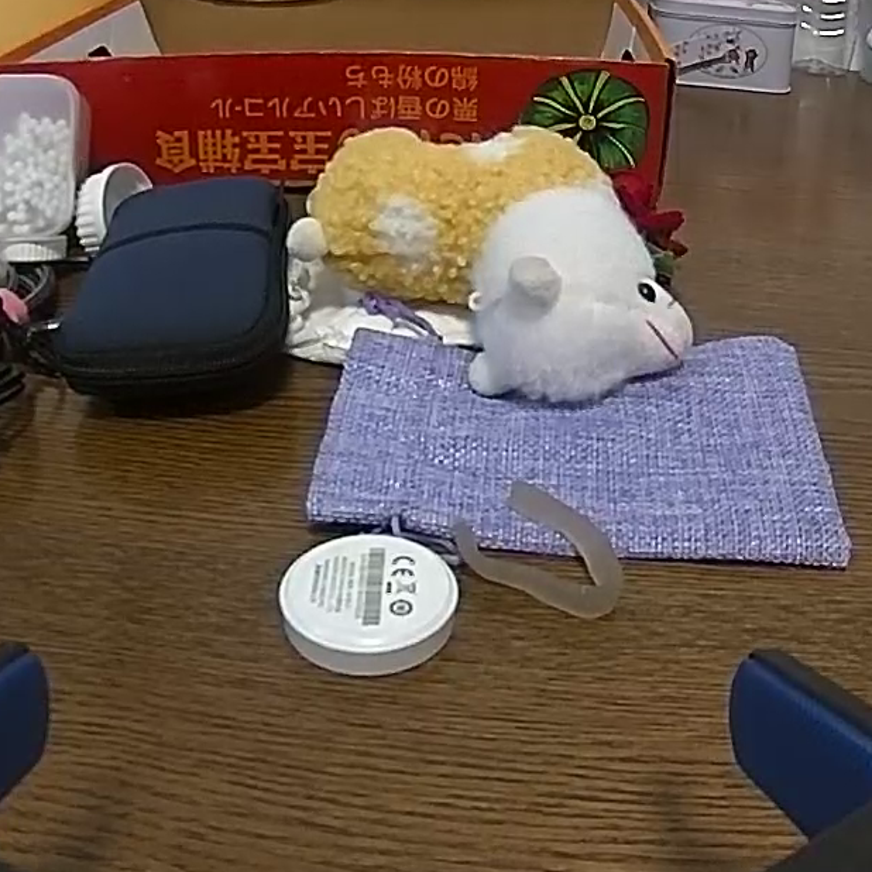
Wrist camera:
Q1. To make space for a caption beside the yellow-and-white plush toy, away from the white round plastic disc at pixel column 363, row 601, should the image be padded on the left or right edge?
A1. right

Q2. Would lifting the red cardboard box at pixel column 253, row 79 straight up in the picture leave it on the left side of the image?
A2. yes

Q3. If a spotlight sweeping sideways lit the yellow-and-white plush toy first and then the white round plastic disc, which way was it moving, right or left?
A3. left

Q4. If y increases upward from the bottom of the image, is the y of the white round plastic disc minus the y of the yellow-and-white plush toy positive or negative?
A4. negative

